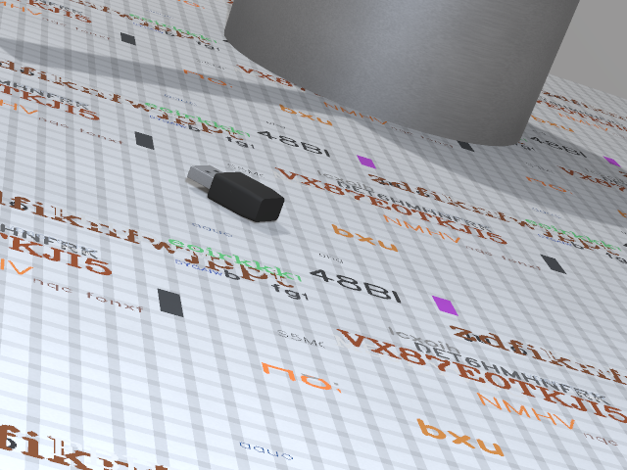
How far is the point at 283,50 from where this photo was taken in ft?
2.95

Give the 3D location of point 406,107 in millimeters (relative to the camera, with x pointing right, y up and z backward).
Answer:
(45, 61, -887)

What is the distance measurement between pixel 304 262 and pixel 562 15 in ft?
1.11

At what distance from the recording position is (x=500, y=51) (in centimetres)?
89.1

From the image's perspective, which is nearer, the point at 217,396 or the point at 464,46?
the point at 217,396

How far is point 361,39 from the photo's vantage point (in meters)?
0.88

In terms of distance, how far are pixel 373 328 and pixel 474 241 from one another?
156 millimetres

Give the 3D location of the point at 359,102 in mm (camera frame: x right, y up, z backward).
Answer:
(22, 64, -887)

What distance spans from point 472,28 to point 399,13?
0.04m

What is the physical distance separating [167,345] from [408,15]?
1.309 ft

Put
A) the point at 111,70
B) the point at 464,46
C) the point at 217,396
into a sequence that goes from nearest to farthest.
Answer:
the point at 217,396, the point at 111,70, the point at 464,46

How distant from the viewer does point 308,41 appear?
0.89 meters

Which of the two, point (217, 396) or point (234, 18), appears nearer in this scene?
point (217, 396)

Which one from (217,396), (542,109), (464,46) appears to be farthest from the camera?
(542,109)

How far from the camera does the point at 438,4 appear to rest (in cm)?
87.1

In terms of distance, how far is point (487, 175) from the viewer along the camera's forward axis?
33.53 inches

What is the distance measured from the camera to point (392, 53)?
2.881 feet

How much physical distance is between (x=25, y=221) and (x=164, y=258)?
0.04m

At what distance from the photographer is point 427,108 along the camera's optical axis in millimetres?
889

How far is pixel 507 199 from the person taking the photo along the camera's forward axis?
82.1 centimetres

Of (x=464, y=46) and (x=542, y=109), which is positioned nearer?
(x=464, y=46)

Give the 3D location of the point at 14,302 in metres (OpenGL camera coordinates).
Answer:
(-0.081, -0.018, -0.497)
